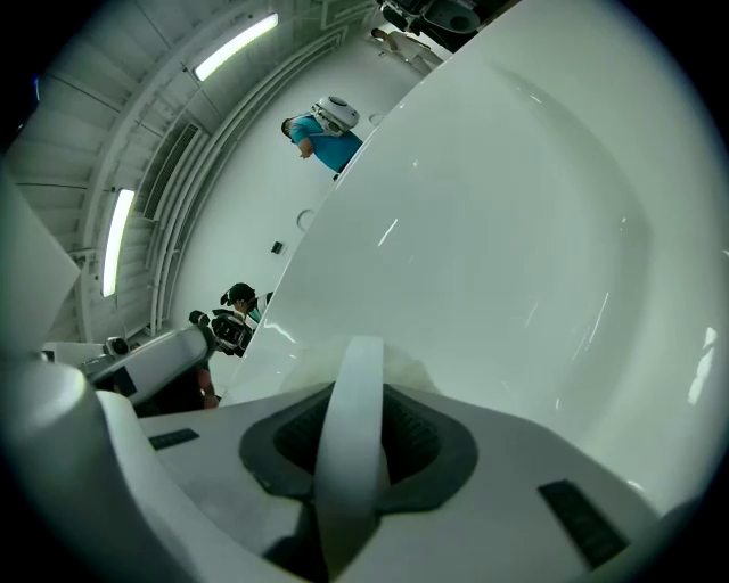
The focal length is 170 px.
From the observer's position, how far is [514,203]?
0.175 m

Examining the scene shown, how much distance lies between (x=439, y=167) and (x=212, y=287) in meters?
3.494

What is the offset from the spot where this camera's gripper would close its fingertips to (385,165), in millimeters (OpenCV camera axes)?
(31, -222, 80)

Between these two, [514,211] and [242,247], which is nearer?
[514,211]

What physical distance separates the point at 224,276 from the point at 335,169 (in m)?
2.370

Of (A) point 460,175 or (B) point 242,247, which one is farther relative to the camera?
(B) point 242,247

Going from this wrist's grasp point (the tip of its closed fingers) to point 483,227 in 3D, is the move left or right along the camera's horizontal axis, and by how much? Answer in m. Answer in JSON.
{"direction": "right", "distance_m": 0.158}

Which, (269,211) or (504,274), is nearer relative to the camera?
(504,274)

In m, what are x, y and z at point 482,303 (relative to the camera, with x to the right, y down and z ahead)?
(0.155, 0.006, 0.205)

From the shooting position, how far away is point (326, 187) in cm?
213.0

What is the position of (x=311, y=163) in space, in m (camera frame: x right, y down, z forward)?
(-0.759, -1.880, 1.974)

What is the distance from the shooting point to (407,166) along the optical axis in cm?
18.4

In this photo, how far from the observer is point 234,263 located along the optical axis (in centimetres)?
230.6

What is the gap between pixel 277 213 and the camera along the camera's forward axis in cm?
216.3

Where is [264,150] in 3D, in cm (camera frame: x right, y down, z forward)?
(-142.9, -208.7, 177.9)

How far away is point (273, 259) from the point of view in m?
2.380

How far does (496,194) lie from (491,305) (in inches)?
5.97

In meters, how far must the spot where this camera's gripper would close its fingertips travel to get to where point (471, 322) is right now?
0.177

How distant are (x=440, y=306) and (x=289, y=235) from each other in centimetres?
258.7

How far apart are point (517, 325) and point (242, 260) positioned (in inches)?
120.99

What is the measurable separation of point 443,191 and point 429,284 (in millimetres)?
120

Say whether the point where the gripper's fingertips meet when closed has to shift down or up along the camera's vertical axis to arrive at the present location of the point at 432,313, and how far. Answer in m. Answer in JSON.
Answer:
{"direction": "up", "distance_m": 0.035}

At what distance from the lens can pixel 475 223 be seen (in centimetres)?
19.0

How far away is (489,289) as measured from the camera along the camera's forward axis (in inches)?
7.93

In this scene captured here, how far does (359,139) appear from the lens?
1.350 m
